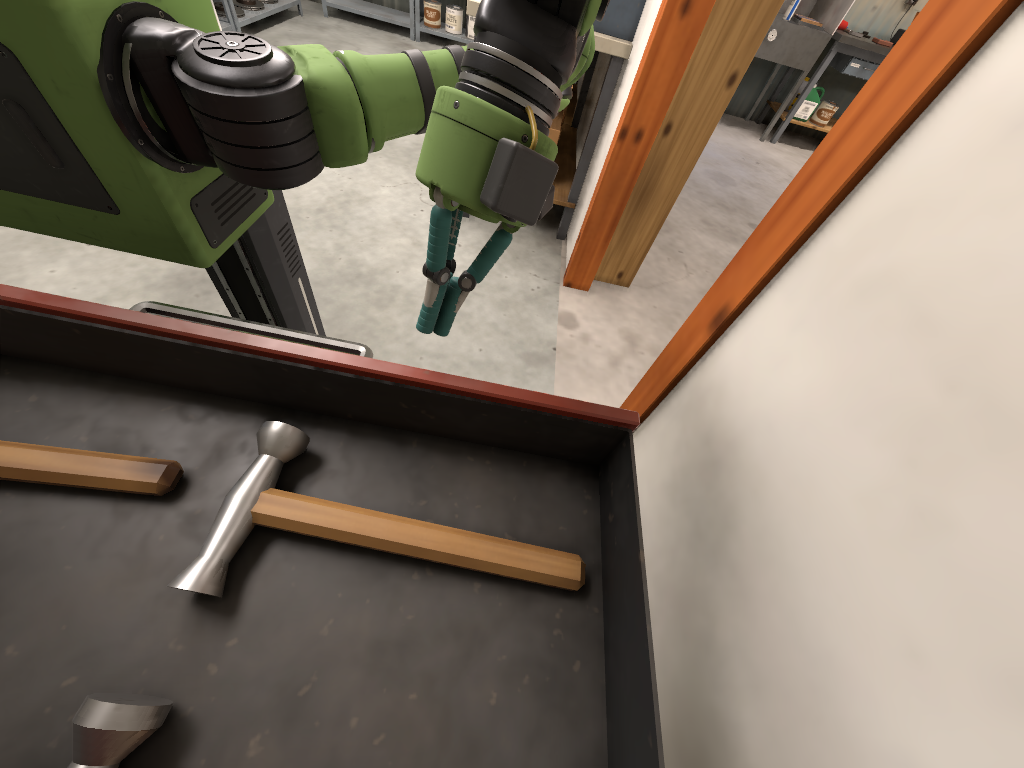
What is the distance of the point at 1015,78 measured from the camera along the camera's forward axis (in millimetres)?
263

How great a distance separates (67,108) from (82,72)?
4.3 cm

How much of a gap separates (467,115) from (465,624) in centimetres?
33.2

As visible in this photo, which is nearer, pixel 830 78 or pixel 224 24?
pixel 224 24

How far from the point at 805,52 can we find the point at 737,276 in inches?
185.55

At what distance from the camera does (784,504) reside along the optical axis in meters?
0.38

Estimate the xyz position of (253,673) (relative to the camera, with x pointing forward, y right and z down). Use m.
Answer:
(0.241, -0.165, 0.185)

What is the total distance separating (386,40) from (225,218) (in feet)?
15.26

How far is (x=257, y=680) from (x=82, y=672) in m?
0.10

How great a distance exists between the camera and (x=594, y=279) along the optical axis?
201.0 cm

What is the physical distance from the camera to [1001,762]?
20.8 centimetres

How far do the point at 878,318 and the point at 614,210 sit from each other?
1.45 metres

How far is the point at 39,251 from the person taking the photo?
146.4cm

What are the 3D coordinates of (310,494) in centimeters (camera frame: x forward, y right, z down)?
(31.1, -16.5, 9.1)

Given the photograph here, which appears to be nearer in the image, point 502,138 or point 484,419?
point 502,138

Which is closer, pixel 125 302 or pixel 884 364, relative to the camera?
pixel 884 364

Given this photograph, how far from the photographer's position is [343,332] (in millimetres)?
1503

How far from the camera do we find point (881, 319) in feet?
1.05

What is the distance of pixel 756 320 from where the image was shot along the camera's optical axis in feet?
1.55

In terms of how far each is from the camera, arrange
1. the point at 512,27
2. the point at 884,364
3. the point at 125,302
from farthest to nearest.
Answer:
the point at 125,302 → the point at 884,364 → the point at 512,27

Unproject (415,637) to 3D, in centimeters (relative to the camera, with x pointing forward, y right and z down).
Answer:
(26.7, -6.8, 17.9)

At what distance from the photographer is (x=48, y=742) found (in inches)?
8.26

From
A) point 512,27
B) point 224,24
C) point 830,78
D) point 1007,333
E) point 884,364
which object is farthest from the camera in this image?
point 830,78
